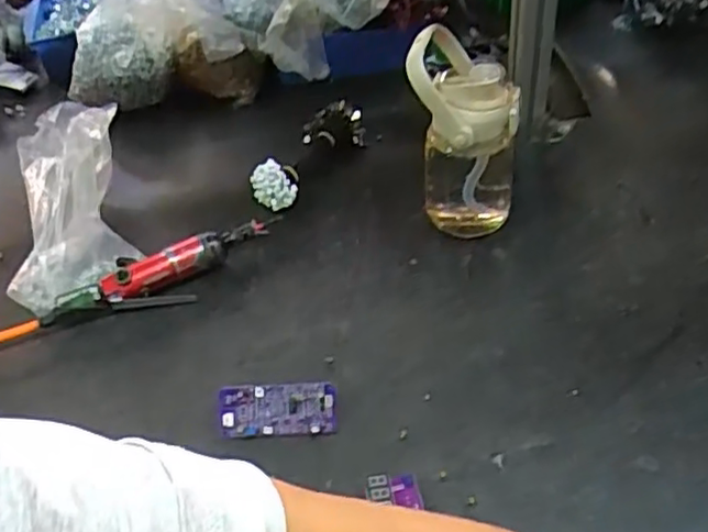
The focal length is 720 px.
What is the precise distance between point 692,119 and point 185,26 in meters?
0.76

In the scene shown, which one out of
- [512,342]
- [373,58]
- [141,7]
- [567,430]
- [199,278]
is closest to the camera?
[567,430]

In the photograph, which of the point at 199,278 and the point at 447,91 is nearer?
the point at 447,91

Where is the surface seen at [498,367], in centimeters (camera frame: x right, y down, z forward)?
(14.4, 10.1, 72.1)

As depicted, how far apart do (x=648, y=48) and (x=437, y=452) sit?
0.79 meters

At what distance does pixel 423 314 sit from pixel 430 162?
0.695ft

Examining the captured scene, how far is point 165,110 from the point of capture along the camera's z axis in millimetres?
1084

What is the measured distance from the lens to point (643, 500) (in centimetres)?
60.9

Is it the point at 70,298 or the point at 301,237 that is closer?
the point at 70,298

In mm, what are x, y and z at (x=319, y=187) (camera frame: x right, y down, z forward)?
(-46, -105, 970)

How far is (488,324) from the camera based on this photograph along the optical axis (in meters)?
0.75

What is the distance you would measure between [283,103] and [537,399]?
61.1 cm

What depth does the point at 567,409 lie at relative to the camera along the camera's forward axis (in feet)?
2.22

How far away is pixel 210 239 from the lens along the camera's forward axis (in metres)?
0.83

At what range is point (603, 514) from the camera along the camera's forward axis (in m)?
0.60

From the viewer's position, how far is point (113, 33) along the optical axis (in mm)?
1011

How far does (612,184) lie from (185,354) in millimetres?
556

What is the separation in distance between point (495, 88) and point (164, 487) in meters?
0.59

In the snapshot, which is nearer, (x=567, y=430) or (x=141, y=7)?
(x=567, y=430)

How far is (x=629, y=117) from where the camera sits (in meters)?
1.13

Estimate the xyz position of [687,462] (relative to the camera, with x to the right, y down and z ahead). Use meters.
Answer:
(0.295, 0.174, 0.639)

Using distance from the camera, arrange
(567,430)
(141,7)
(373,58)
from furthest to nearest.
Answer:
(373,58), (141,7), (567,430)

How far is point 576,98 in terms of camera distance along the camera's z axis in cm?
99.6
